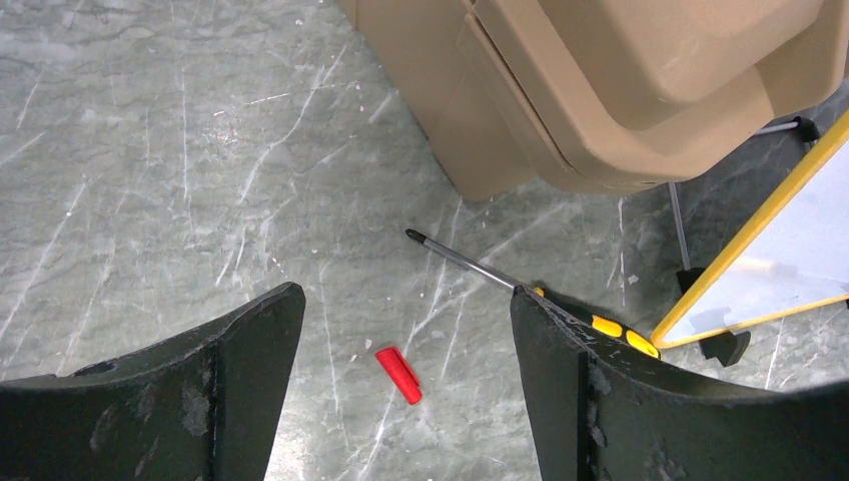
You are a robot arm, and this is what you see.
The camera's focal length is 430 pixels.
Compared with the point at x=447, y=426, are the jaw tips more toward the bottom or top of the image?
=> top
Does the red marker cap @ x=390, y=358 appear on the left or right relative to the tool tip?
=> left
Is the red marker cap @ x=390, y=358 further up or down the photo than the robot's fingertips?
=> down
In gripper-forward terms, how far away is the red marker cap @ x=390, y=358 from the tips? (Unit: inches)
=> 1.6 in
